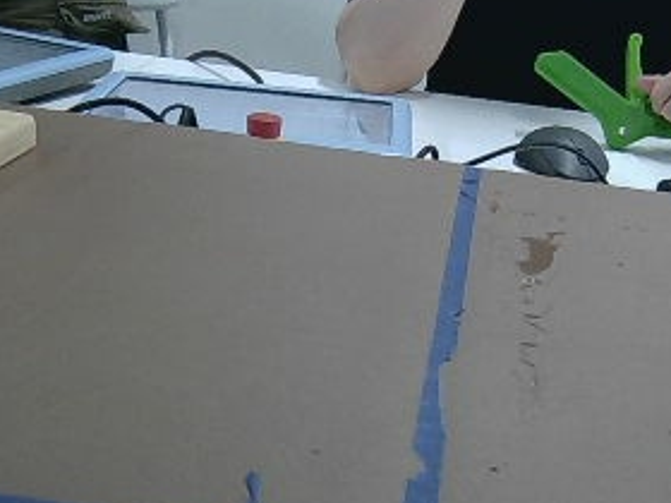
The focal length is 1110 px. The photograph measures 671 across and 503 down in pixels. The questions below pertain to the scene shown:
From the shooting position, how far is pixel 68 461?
1.046ft

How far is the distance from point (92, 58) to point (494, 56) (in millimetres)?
495

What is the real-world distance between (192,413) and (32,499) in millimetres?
66

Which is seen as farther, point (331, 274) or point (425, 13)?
point (425, 13)

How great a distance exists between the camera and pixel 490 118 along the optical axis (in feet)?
4.07

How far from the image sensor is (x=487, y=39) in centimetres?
137.9

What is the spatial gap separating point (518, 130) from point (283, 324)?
32.63 inches

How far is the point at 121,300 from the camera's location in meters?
0.43

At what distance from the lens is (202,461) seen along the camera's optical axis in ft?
1.07

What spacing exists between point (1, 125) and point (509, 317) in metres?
0.29

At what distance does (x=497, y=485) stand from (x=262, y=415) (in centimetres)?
7.9

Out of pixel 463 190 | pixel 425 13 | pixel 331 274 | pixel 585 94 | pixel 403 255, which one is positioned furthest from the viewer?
pixel 425 13

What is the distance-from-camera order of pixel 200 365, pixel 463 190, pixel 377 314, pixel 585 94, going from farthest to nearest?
pixel 585 94
pixel 463 190
pixel 377 314
pixel 200 365

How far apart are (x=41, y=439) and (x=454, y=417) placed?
0.13 m

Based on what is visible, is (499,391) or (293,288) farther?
(293,288)

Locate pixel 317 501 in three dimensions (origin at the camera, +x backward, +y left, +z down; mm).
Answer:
(-310, 5, 71)

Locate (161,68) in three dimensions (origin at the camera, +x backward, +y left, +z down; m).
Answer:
(-1.306, 0.199, -0.209)

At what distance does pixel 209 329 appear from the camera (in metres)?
0.41

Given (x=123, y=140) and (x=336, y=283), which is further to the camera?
(x=123, y=140)

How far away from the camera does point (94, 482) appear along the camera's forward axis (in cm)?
30.9

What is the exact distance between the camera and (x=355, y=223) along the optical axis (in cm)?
54.1

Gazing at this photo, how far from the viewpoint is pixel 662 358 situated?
1.400 feet

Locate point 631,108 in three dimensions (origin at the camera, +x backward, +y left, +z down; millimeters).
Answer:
(-1152, -304, -146)
